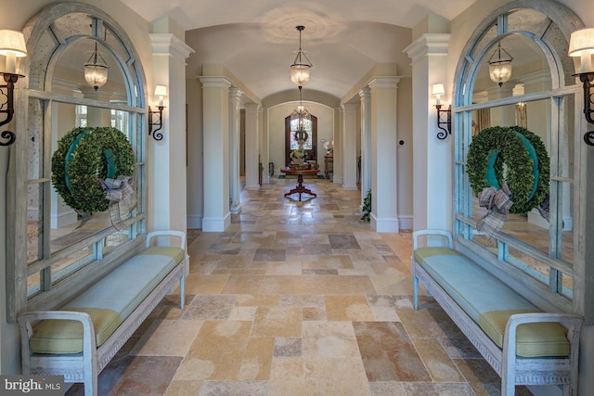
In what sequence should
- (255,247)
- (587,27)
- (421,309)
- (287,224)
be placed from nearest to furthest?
(587,27) → (421,309) → (255,247) → (287,224)

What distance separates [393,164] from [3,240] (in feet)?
19.8

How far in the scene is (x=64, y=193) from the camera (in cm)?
279

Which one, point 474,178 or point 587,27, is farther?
point 474,178

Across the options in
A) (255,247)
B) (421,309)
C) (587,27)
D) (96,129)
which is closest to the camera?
(587,27)

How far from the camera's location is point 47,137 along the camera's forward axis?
102 inches

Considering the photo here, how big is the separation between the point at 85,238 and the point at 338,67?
7365mm

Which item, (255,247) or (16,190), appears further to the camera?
(255,247)

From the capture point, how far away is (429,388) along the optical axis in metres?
2.61

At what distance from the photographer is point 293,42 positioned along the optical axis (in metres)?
7.26

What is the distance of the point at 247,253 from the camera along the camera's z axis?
19.7 ft

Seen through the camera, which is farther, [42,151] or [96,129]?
[96,129]

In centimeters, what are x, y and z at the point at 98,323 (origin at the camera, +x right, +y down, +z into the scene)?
(-112, 71, 240)

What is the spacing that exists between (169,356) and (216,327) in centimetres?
54

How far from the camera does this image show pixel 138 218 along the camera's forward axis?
3.91 m

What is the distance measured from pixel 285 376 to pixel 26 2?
267 centimetres

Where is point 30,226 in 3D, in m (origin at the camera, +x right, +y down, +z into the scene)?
(-1.50, 0.16, 2.40)

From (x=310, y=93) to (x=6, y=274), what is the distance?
13111 millimetres

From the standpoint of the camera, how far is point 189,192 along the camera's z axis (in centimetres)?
777

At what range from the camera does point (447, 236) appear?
411cm

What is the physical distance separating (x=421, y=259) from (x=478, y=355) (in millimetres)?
963

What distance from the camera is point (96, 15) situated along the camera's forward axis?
3064mm

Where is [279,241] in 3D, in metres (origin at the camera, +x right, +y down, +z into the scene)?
(-0.27, 0.69, 6.76)
